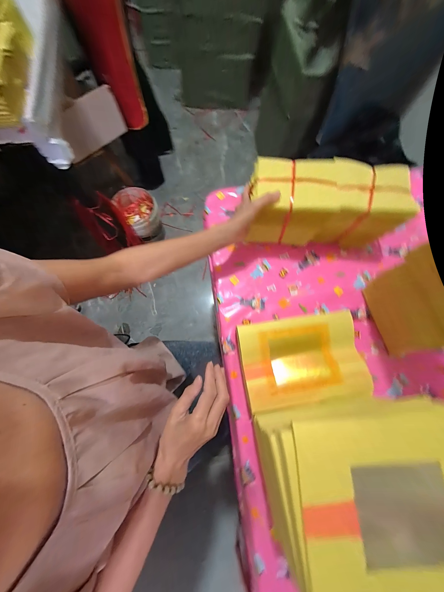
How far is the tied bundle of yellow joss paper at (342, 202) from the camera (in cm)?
45.6
